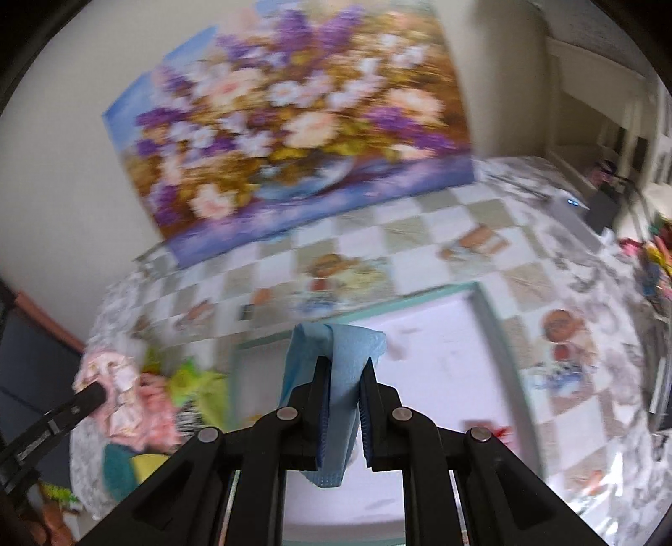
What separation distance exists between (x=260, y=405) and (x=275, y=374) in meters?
0.042

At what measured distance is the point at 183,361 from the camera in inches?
13.51

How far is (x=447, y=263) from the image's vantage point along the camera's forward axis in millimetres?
299

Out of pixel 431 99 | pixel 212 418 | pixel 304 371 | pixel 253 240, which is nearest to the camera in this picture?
pixel 304 371

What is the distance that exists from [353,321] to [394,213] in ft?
0.619

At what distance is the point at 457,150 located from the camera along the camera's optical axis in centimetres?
32.8

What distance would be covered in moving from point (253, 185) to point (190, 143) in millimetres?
138

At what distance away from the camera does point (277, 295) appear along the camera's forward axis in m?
0.352

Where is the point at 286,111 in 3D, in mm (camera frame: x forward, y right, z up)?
(298, -79, 266)

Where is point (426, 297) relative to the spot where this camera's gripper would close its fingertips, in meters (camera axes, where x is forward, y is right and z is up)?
(0.132, 0.090, 0.035)

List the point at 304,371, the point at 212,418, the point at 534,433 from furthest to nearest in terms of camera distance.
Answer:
the point at 212,418 → the point at 534,433 → the point at 304,371

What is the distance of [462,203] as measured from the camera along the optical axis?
0.343 m

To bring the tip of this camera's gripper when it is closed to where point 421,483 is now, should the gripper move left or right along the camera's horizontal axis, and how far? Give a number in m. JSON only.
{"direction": "right", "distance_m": 0.017}

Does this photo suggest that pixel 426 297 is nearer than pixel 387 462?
No

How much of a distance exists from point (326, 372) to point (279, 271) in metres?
0.297

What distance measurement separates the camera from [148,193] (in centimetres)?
35.8

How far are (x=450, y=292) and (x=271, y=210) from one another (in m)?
0.304

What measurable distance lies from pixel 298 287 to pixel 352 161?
0.674ft

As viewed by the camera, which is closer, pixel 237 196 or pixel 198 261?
pixel 237 196

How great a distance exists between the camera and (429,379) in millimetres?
235

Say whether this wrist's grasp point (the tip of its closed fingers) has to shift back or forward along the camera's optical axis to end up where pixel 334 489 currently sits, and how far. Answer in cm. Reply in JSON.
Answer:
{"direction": "forward", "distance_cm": 7.1}

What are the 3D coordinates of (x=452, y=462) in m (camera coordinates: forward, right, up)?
(0.059, 0.033, -0.049)

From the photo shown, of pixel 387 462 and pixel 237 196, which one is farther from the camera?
pixel 237 196

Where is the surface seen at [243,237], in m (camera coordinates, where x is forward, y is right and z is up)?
(0.431, -0.174, 0.104)

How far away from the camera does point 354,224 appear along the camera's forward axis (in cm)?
38.2

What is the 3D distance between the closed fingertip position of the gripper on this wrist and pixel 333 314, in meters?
0.181

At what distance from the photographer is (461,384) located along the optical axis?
0.729 feet
